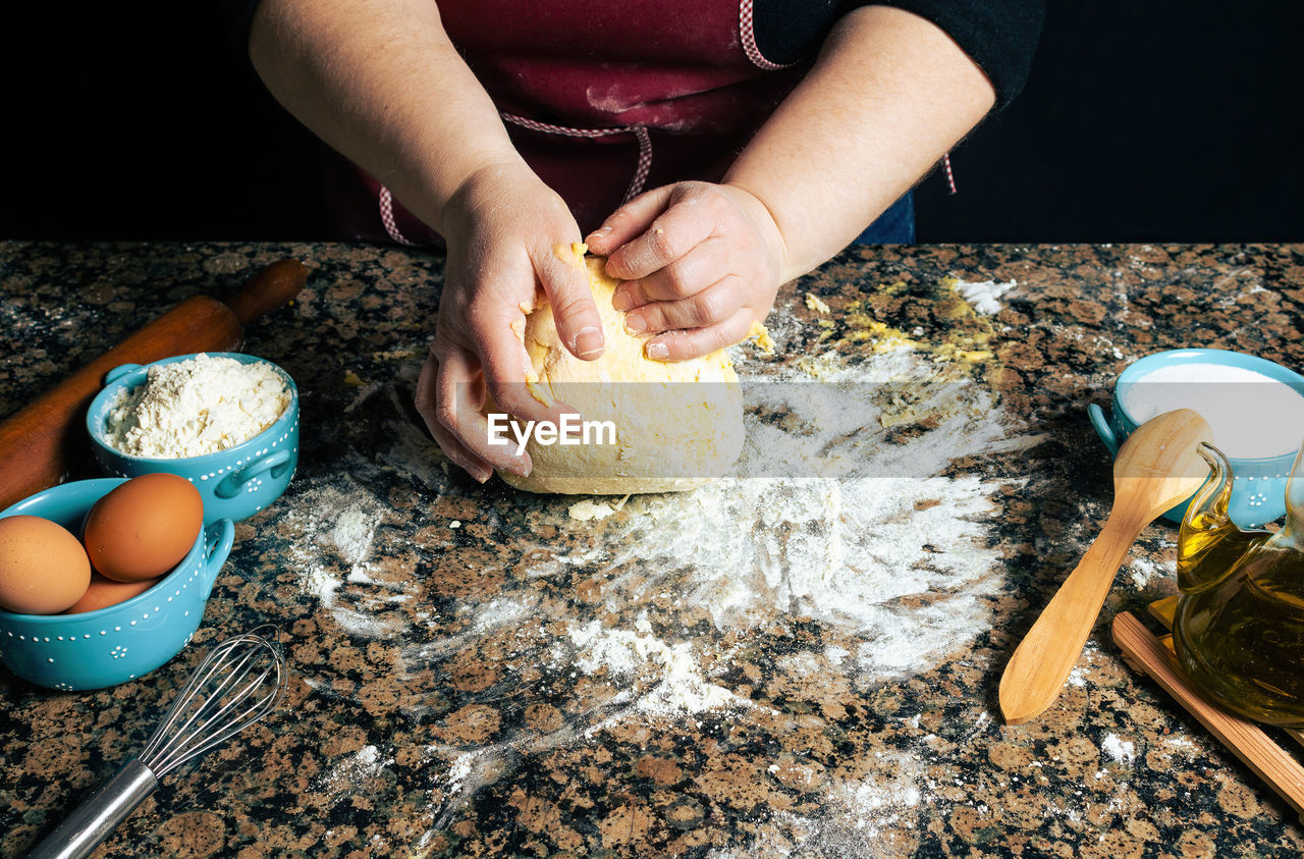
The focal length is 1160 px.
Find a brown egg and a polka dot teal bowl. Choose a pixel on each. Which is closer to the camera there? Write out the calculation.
Brown egg: pixel (144, 527), depth ≈ 55.7 cm
Polka dot teal bowl: pixel (209, 472), depth ≈ 64.0 cm
Depths: 55.7 < 64.0
Closer: brown egg
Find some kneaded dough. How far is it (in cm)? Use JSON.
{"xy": [632, 397], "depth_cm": 67.3}
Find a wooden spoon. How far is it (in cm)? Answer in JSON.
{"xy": [1085, 589], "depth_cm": 61.3}
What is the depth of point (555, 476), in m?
0.68
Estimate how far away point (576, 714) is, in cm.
57.8
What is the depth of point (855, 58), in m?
0.75
